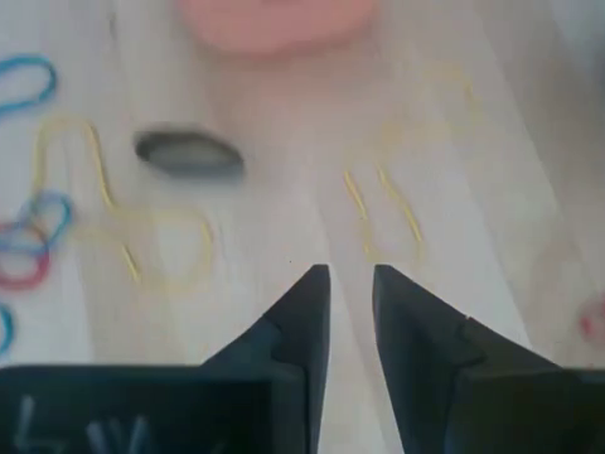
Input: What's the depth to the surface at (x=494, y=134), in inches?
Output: 9.9 in
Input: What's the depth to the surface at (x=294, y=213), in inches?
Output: 9.5 in
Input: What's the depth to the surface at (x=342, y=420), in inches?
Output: 8.4 in
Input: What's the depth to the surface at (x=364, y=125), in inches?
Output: 10.0 in
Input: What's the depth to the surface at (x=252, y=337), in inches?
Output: 2.7 in
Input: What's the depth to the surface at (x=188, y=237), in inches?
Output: 9.4 in
